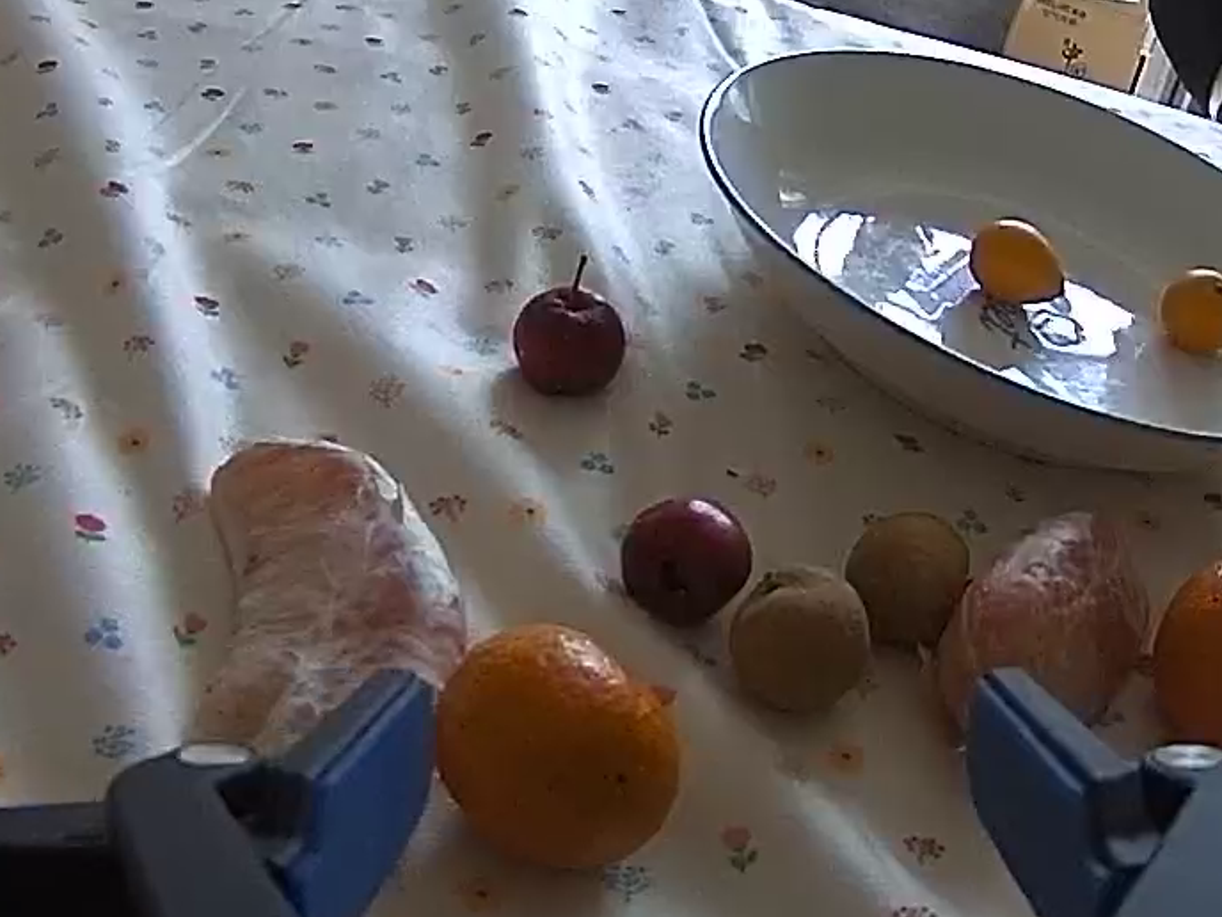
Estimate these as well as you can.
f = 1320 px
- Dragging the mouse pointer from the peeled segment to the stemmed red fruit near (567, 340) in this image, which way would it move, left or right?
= left
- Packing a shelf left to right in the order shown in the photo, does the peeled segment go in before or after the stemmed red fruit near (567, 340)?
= after
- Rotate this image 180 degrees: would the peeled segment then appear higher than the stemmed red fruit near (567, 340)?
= yes
